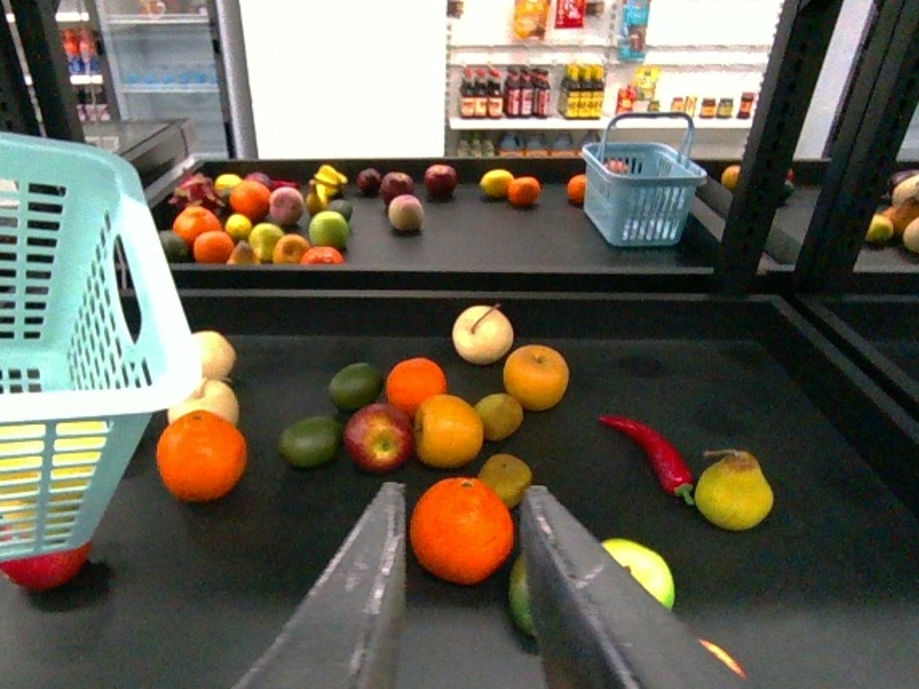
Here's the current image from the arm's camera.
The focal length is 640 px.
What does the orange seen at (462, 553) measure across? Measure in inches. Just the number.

4

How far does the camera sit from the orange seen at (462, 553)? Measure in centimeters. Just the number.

57

